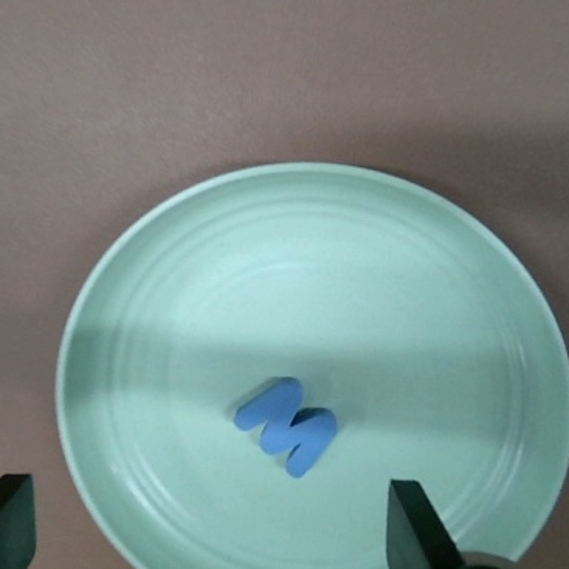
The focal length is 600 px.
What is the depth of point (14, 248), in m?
0.261
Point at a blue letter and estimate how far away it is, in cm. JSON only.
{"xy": [287, 425], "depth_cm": 25.1}
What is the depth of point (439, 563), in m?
0.114
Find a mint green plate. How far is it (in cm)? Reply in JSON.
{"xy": [399, 278], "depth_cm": 23.4}
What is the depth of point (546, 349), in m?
0.218
